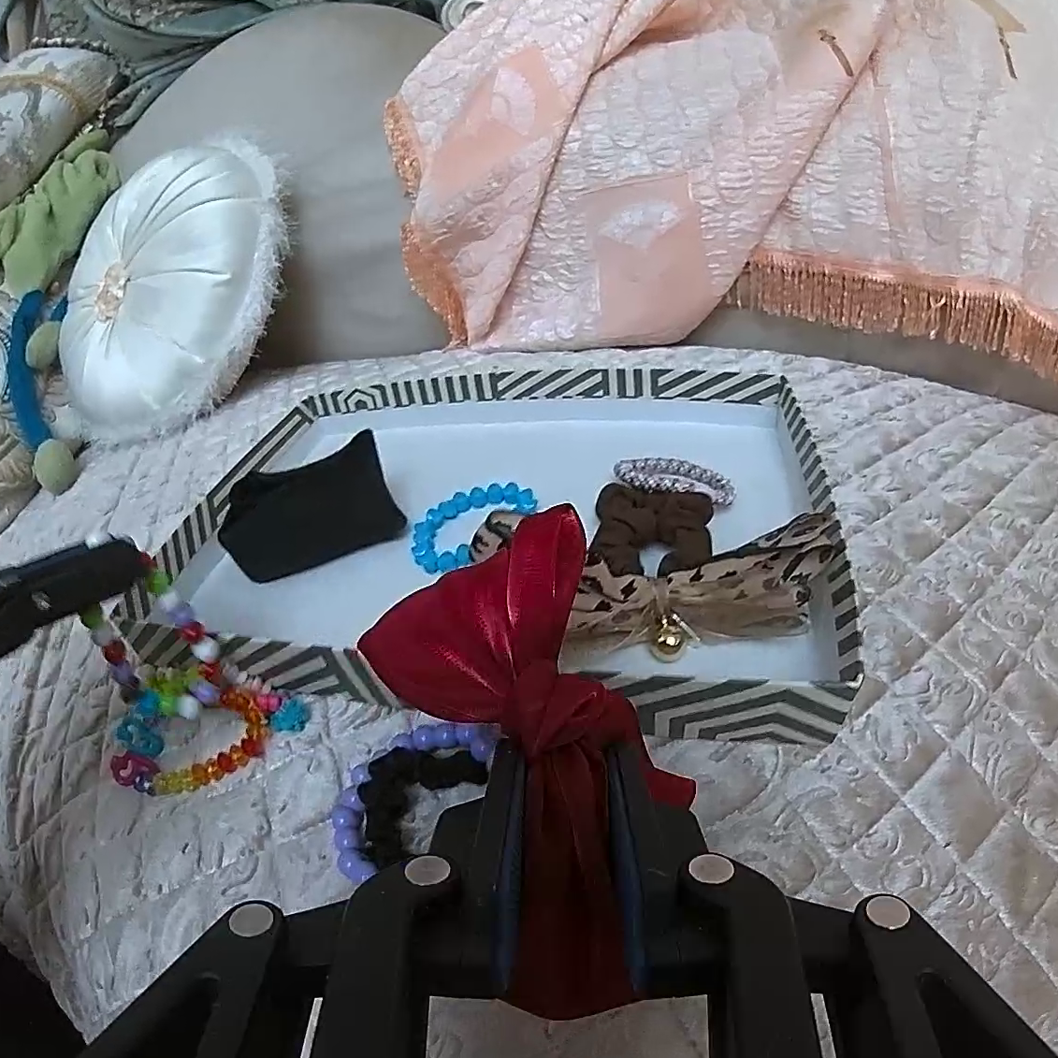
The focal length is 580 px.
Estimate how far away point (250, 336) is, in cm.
46.5
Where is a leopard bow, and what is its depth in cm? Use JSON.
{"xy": [728, 595], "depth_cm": 20.7}
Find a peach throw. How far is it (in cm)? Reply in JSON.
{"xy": [737, 155], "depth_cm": 30.7}
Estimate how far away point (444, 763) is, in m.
0.183
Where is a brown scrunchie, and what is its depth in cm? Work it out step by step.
Pixel: (653, 525)
Opposite edges: (598, 526), (711, 539)
Span in pixels = sqrt((711 - 598)**2 + (539 - 526)**2) = 114 px
Physical span ~ 4.8 cm
Distance = focal length * physical span / span in pixels = 580 * 4.8 / 114 = 24.4 cm
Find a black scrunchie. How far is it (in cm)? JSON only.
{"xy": [410, 791], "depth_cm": 18.6}
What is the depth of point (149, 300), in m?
0.423
